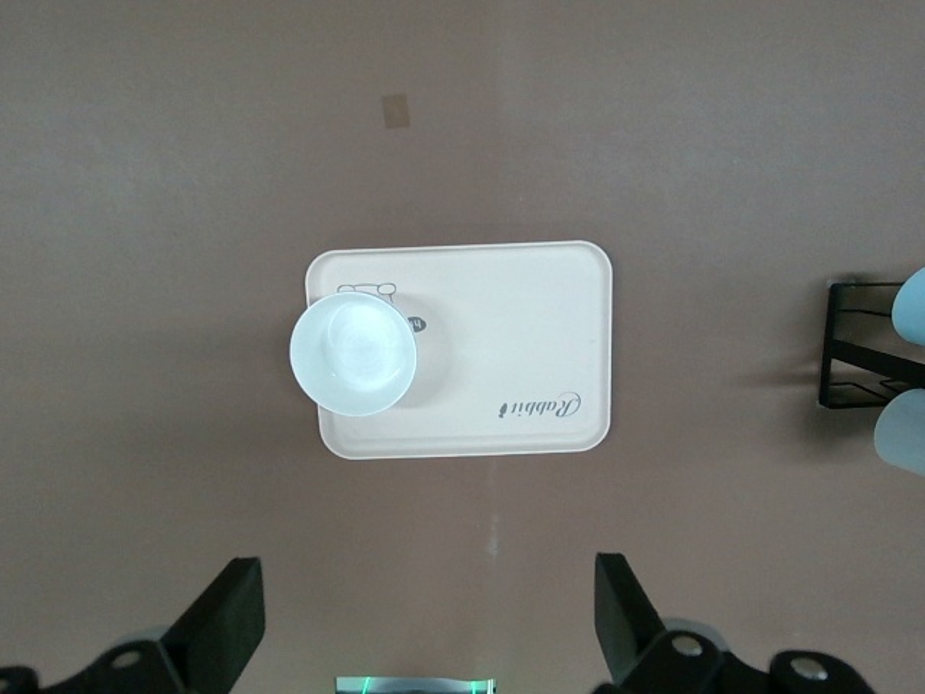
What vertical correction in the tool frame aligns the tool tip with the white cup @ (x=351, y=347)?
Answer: 32 millimetres up.
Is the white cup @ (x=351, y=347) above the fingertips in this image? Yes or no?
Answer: Yes.
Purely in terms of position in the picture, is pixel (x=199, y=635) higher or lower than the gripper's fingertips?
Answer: Lower.
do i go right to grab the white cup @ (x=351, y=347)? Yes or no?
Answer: No.
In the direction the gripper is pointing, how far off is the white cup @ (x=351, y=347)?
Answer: Around 406 millimetres.
